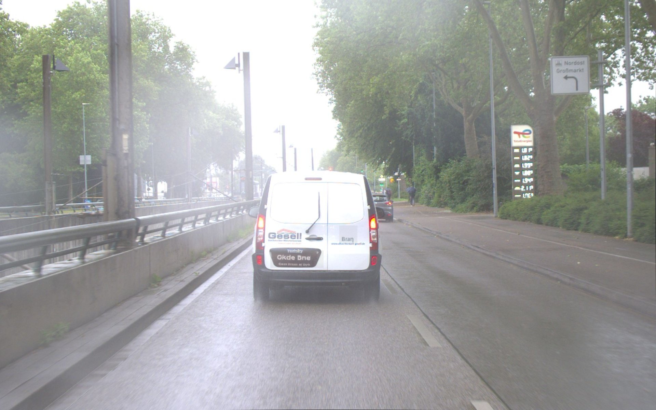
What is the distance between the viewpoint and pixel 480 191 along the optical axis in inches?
2751

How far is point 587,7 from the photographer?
4695 cm

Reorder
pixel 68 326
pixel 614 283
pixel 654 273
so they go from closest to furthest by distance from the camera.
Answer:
pixel 68 326
pixel 614 283
pixel 654 273

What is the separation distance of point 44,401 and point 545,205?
3923 centimetres

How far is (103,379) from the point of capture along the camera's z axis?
9361 millimetres

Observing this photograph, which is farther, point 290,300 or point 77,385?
point 290,300

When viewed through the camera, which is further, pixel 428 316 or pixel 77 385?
pixel 428 316

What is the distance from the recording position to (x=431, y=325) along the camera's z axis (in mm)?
13258

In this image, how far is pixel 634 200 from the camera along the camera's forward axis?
3405 cm

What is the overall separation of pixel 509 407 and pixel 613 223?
25.4 metres

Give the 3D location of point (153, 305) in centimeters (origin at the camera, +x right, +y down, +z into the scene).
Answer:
(-207, 125, 1406)

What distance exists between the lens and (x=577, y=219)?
123ft

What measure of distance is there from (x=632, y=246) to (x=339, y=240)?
46.5ft

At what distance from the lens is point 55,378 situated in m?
8.63

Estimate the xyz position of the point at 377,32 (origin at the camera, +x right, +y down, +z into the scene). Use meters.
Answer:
(3.01, -9.76, 68.35)

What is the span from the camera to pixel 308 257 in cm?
1500

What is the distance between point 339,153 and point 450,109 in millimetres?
62578

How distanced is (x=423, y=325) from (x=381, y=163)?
2.49 m

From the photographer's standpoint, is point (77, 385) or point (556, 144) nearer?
point (77, 385)

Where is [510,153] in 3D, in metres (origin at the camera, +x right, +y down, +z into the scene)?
(10.40, -2.63, 65.81)

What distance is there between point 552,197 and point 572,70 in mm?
9546

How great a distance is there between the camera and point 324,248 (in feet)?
49.2

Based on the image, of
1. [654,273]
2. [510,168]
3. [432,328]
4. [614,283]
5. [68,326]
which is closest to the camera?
[68,326]
